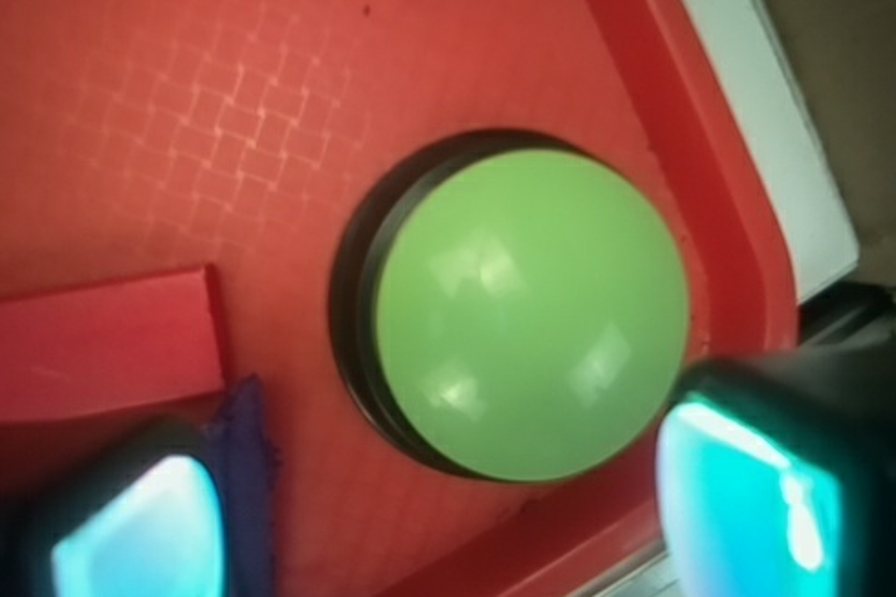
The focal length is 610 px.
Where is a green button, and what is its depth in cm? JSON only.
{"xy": [524, 314], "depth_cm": 12.4}
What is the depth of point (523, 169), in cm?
12.6
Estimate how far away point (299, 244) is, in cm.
14.8
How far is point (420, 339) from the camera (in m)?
0.120
